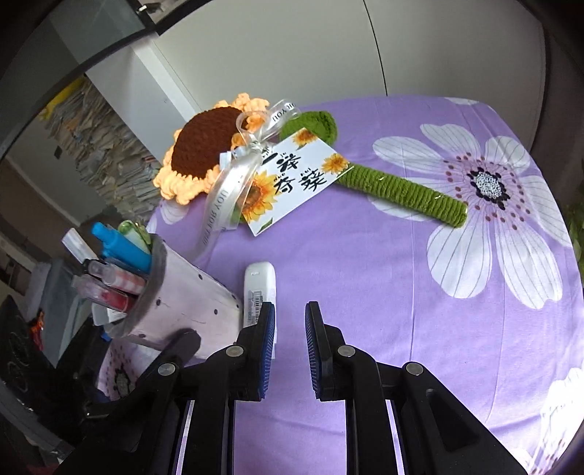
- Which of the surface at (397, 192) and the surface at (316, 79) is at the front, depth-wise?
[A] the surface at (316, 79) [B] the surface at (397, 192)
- [B] the surface at (397, 192)
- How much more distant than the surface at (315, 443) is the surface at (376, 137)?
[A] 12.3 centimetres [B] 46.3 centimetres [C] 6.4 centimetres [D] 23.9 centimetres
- [A] 12.3 centimetres
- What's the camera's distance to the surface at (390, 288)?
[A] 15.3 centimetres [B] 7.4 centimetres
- [A] 15.3 centimetres
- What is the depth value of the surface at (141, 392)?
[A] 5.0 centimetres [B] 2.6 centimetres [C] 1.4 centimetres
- [A] 5.0 centimetres
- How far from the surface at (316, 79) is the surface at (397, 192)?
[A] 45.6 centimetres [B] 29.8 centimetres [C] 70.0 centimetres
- [A] 45.6 centimetres
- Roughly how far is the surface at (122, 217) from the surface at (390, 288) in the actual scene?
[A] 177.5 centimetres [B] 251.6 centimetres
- [A] 177.5 centimetres
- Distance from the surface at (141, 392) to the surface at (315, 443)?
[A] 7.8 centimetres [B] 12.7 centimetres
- [B] 12.7 centimetres
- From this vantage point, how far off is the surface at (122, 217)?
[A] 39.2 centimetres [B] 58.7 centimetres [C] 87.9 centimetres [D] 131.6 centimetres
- [D] 131.6 centimetres
